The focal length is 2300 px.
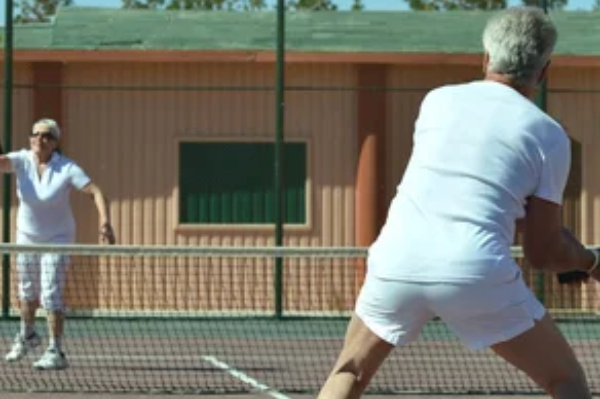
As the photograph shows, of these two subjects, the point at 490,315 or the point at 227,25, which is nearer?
the point at 490,315

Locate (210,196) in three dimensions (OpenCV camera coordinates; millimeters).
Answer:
(-945, -33, 24289)

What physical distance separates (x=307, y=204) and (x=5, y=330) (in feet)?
16.9

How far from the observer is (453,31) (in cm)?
2603

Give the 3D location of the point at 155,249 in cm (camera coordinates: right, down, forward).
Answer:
(-90, 31, 1432)

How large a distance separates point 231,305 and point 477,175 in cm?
1532

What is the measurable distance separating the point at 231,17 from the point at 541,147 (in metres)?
20.4

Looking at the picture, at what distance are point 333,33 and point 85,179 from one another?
38.1 ft

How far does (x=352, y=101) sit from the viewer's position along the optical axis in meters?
24.4

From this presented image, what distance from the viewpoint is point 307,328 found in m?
21.1

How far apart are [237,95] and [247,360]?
26.7 ft

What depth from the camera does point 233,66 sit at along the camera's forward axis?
79.7 ft

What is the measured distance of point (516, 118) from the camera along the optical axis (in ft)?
22.0

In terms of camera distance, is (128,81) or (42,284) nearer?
(42,284)

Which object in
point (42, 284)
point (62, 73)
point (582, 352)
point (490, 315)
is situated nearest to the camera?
point (490, 315)

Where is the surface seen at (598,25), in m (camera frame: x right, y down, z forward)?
(3.50, -2.03, 26.77)

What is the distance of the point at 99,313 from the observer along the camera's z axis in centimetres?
2289

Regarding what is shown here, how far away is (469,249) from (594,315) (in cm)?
1739

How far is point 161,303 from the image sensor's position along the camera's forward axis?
74.7 feet

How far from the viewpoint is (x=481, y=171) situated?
21.9ft

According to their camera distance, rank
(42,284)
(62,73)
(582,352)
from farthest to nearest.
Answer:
(62,73) > (582,352) > (42,284)

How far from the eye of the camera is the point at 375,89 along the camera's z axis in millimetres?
23987
